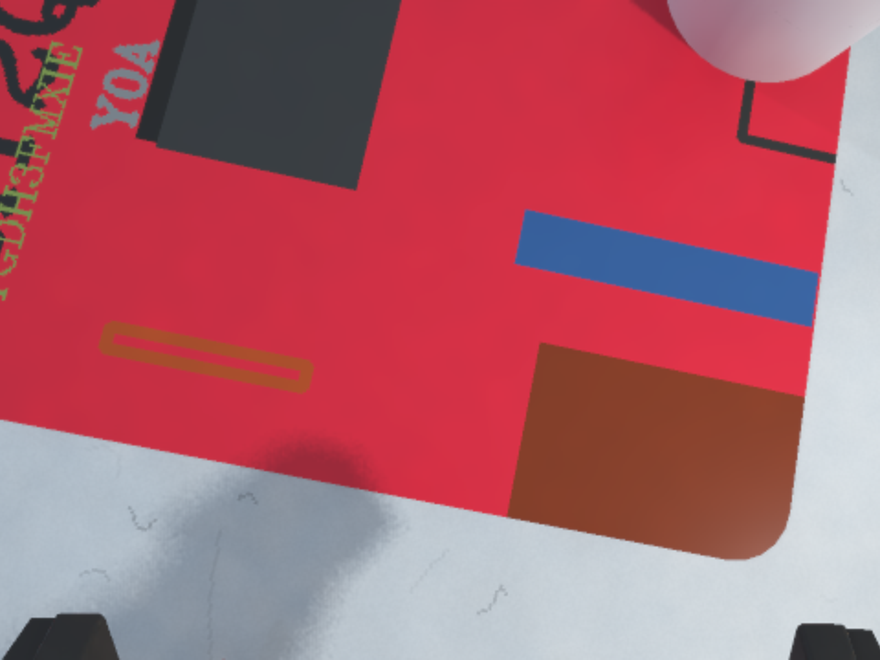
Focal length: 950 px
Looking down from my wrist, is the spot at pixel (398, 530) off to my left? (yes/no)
yes
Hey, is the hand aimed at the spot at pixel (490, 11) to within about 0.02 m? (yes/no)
no
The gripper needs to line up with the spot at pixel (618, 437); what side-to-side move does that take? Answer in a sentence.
I need to move sideways to line up with the spot at pixel (618, 437), and the move is 0.032 m to the right.
